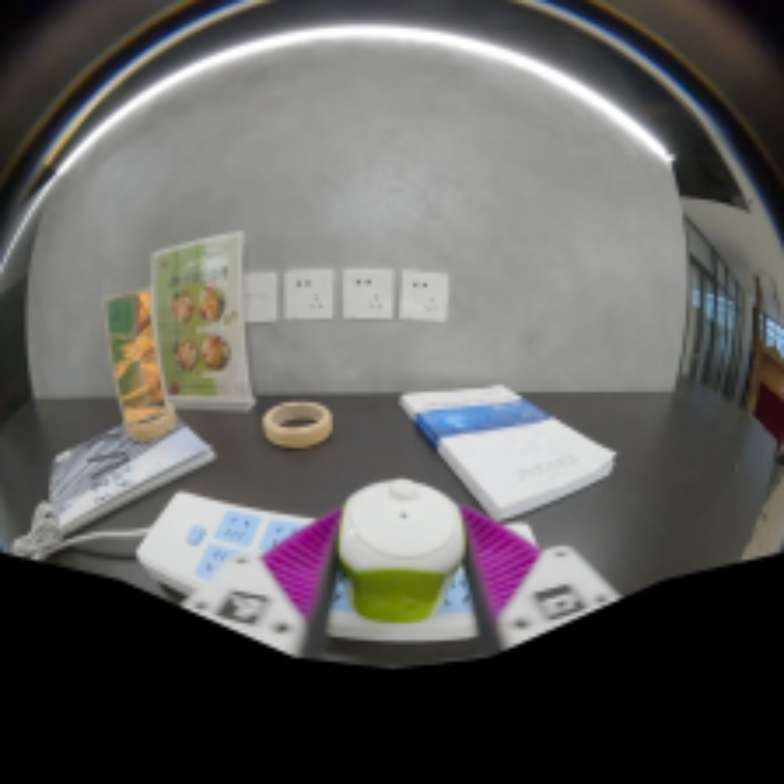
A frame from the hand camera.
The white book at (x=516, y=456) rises 2.4 cm from the table.
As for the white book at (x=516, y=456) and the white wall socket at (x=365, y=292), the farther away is the white wall socket.
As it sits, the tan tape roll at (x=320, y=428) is 2.8 cm tall.
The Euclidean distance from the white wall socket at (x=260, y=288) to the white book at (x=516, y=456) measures 48.8 cm.
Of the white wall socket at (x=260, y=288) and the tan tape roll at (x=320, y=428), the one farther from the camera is the white wall socket.
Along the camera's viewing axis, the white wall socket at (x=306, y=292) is 50.2 cm out.
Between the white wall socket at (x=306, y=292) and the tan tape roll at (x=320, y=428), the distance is 24.9 cm.
